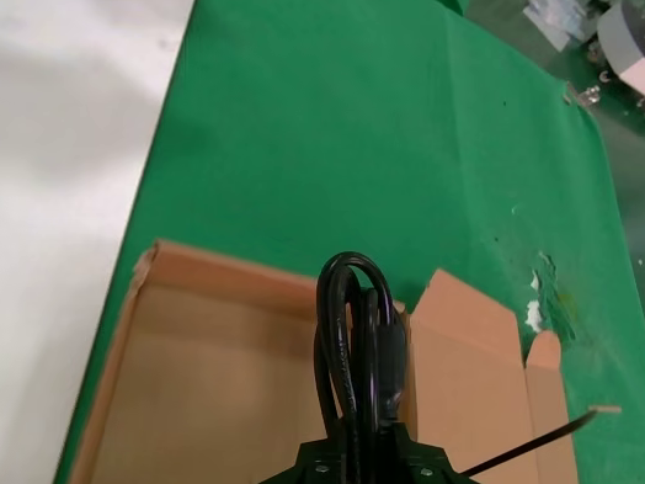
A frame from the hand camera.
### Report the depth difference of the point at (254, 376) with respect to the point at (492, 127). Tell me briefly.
Approximately -0.264 meters.

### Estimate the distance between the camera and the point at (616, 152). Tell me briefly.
The camera is 2.484 meters from the point at (616, 152).

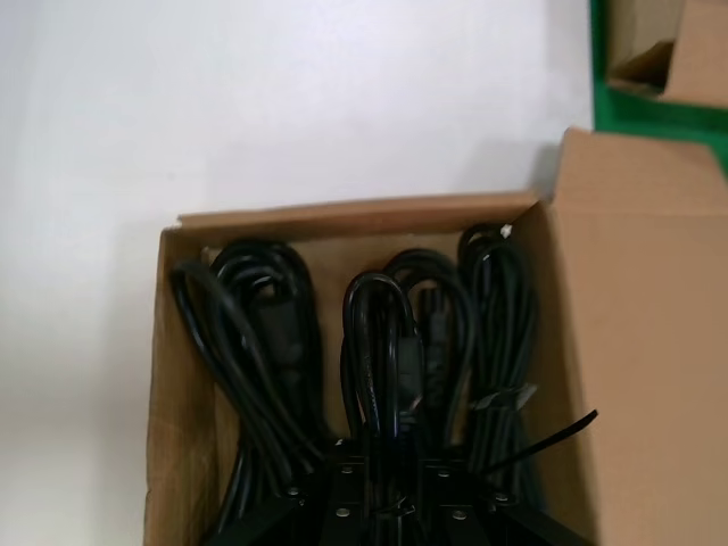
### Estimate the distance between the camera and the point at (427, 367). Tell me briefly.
The camera is 0.226 meters from the point at (427, 367).

